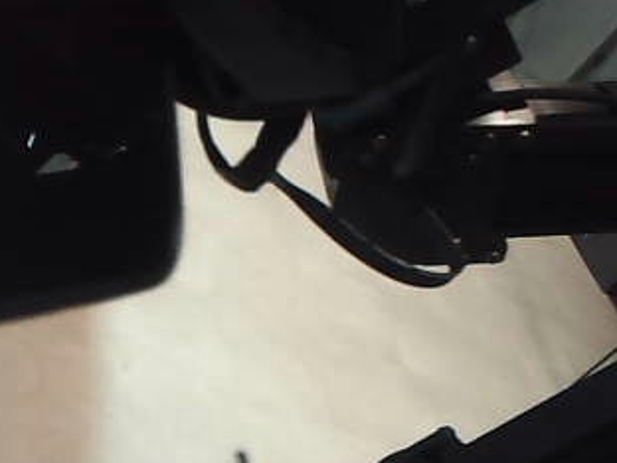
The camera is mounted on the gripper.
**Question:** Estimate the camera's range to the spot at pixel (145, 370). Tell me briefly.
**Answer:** The spot at pixel (145, 370) is at a depth of 179.7 centimetres.

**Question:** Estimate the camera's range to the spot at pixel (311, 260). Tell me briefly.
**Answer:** The spot at pixel (311, 260) is at a depth of 255.0 centimetres.

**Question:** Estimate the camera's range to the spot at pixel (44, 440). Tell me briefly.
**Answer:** The spot at pixel (44, 440) is at a depth of 151.8 centimetres.

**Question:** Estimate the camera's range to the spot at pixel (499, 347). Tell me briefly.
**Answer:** The spot at pixel (499, 347) is at a depth of 292.3 centimetres.

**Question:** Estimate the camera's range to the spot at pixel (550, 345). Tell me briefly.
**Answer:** The spot at pixel (550, 345) is at a depth of 318.7 centimetres.

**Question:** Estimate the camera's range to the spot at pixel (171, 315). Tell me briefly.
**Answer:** The spot at pixel (171, 315) is at a depth of 197.8 centimetres.

